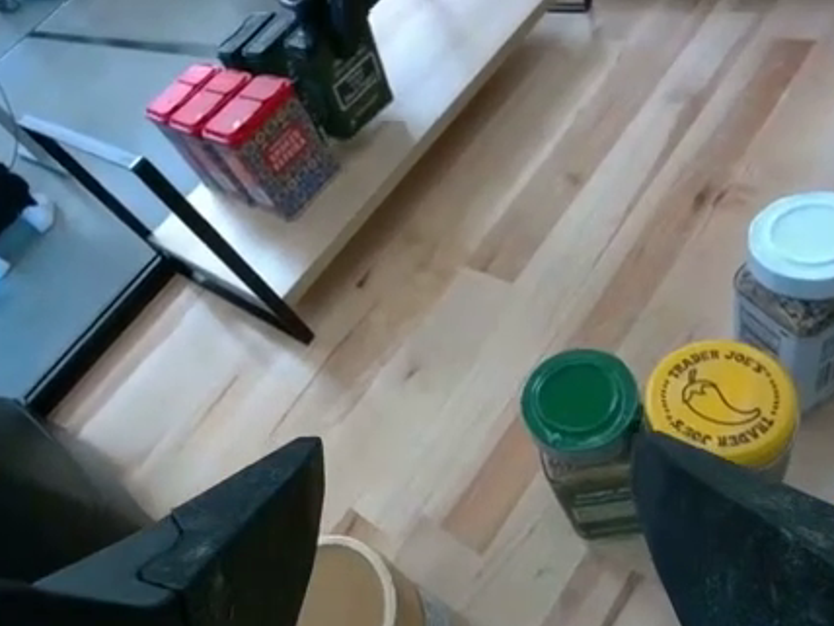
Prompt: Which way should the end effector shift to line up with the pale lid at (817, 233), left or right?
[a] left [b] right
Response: b

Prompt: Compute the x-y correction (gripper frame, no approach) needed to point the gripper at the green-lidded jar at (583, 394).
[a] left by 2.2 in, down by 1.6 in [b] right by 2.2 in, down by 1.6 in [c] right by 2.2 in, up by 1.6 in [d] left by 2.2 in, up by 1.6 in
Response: b

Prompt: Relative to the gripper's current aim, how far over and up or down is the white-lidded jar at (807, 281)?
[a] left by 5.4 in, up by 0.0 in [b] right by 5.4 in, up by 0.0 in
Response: b

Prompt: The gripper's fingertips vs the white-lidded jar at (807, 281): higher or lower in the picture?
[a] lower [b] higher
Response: a

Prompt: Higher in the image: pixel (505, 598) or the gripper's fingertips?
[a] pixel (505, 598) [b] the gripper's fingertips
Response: b

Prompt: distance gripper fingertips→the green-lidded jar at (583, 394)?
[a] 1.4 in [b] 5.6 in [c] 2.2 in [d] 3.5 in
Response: b

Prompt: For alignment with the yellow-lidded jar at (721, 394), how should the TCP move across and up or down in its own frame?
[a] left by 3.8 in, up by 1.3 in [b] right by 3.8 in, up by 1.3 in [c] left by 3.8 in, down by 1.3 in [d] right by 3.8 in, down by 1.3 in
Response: d

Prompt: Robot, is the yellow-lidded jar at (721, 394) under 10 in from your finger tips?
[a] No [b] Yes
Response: b

